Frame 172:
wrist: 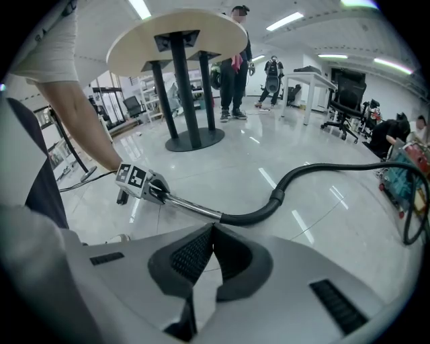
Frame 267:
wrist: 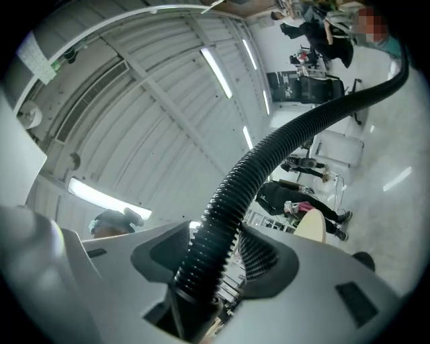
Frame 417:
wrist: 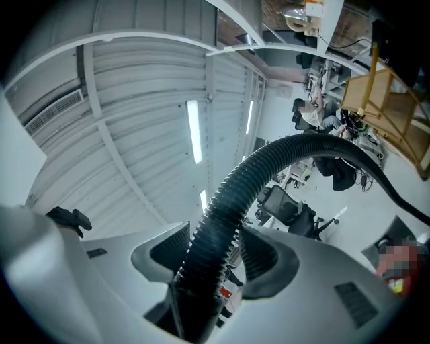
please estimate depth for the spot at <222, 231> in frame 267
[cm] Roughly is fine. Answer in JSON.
{"value_cm": 9}
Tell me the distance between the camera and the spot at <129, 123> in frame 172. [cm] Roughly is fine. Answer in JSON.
{"value_cm": 277}
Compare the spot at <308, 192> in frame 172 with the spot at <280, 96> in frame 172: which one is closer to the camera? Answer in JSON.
{"value": "spot at <308, 192> in frame 172"}
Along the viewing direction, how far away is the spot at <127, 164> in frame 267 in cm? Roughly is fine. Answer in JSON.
{"value_cm": 126}
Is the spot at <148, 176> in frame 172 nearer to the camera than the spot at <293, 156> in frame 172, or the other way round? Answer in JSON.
{"value": "spot at <148, 176> in frame 172"}
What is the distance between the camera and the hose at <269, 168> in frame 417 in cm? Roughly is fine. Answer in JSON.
{"value_cm": 9}
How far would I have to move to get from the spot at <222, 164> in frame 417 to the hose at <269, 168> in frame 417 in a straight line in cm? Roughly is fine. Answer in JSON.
{"value_cm": 375}
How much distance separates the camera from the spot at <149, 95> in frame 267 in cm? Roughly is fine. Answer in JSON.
{"value_cm": 119}
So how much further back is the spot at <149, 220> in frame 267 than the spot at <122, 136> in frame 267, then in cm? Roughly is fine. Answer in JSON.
{"value_cm": 63}
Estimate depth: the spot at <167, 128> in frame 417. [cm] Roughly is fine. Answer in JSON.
{"value_cm": 160}
